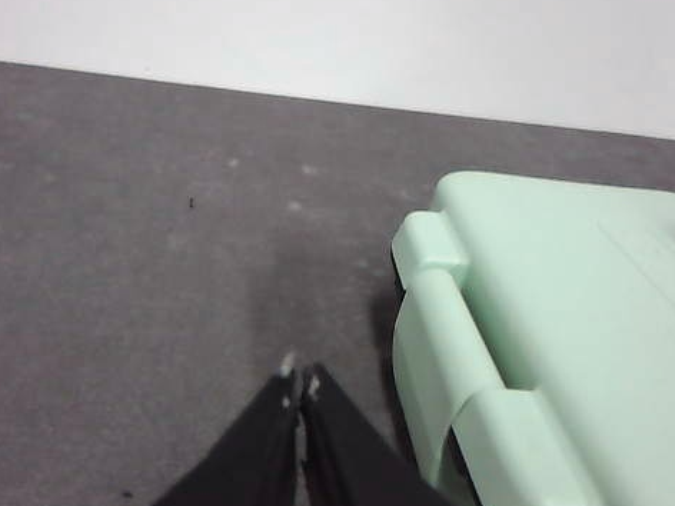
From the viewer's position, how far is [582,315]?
0.250 m

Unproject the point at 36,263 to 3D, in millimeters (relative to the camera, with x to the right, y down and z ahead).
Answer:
(-172, 6, 364)

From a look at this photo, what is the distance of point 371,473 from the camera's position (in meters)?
0.082

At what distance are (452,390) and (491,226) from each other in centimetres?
10.0

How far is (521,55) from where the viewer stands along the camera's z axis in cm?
71.3

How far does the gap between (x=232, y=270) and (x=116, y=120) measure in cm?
25.2

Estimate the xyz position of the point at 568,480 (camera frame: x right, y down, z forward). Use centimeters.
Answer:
(6.4, 6.3, 18.8)

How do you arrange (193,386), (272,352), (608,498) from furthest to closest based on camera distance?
(272,352)
(193,386)
(608,498)

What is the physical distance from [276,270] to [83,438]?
164mm

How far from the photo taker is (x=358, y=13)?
66.6cm

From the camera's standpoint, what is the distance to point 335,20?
667 millimetres

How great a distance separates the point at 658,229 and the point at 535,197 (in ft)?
0.194

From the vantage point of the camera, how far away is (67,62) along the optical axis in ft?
2.152

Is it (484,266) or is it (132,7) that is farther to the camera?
(132,7)

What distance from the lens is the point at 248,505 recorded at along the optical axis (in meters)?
0.075

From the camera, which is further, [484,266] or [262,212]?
[262,212]

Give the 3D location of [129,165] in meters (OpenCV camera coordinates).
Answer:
(-0.161, -0.068, 0.493)

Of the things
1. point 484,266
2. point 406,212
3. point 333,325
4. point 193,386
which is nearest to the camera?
point 484,266

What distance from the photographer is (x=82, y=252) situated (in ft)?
1.254

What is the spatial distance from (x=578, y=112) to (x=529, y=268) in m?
0.549

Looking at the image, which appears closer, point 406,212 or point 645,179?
point 406,212

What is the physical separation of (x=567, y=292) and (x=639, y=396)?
2.29 inches

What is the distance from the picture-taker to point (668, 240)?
320 millimetres
